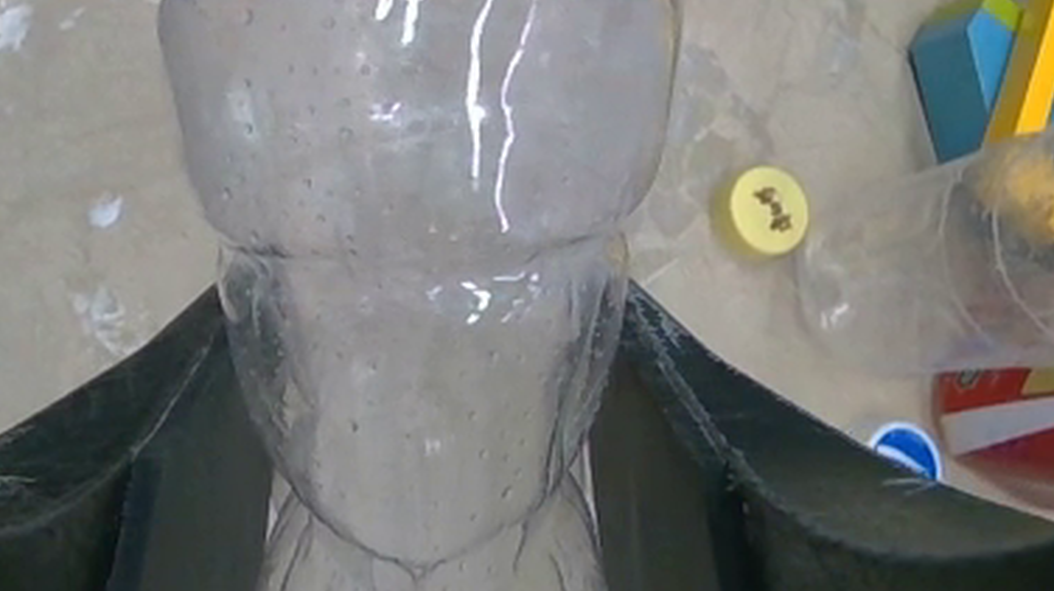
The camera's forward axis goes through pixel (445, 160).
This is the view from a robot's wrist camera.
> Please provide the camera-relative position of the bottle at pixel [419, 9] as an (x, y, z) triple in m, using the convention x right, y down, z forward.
(-0.002, -0.012, 0.091)
